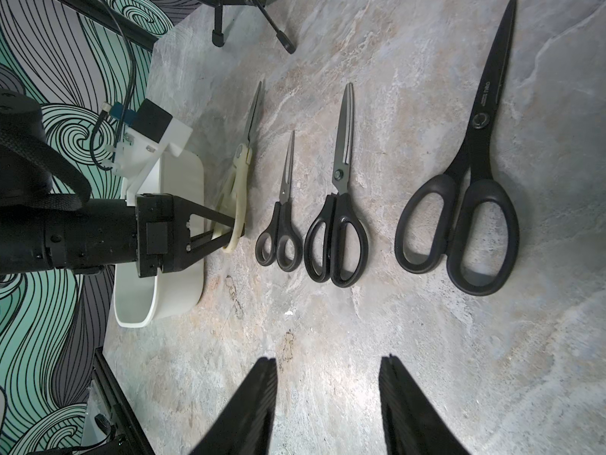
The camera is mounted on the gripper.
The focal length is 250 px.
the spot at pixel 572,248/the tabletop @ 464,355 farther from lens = tabletop @ 464,355
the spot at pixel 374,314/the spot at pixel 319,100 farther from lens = spot at pixel 319,100
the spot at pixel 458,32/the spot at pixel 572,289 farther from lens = spot at pixel 458,32
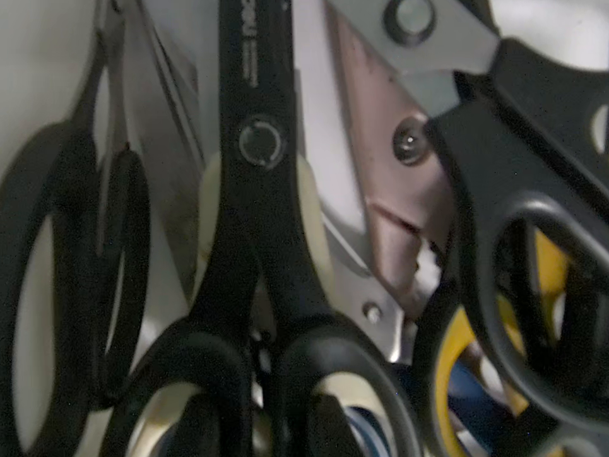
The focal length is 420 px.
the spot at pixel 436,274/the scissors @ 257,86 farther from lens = spot at pixel 436,274
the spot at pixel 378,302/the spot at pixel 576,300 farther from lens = spot at pixel 378,302
